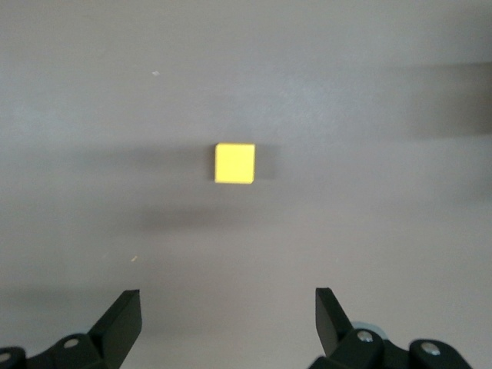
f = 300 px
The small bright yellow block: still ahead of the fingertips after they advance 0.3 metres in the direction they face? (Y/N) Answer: N.
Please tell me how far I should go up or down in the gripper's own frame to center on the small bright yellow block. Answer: Up: 0.069 metres.
